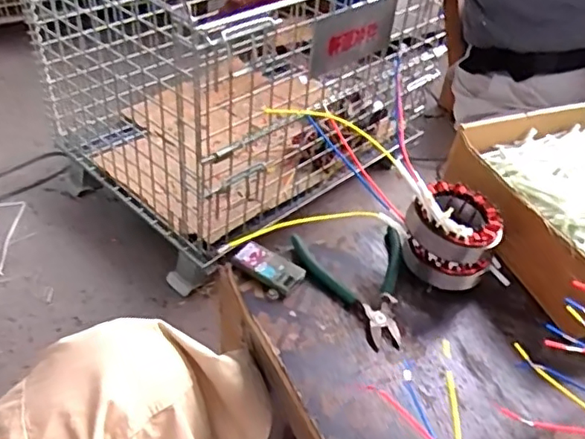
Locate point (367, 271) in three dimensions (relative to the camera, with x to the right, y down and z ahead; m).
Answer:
(0.076, 0.053, 0.594)

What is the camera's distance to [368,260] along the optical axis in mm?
609

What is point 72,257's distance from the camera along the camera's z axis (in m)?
1.336

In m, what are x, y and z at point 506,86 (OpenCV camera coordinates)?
(0.378, -0.235, 1.031)

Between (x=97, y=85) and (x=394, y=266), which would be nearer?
(x=394, y=266)

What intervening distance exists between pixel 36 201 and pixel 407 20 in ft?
3.282

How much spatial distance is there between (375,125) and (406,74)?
139 millimetres

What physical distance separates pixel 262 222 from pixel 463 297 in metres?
0.730

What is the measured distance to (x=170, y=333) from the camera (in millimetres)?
495

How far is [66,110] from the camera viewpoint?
142.0 cm

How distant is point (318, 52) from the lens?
1093mm

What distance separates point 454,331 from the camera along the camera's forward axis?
1.803ft

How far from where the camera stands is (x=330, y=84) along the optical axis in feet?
3.842

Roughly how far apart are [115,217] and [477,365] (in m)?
1.149

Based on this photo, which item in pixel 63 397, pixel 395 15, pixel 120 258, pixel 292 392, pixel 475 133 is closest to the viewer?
pixel 63 397

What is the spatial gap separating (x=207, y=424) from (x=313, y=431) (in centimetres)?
13.4

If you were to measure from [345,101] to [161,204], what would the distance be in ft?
1.507

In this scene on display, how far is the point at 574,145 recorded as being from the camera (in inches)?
26.72

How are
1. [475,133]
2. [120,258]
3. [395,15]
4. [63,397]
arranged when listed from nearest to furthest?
[63,397] → [475,133] → [395,15] → [120,258]

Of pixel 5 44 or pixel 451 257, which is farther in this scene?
pixel 5 44

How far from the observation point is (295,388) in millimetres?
490

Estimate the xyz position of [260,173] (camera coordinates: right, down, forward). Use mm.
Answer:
(-66, -95, 1214)
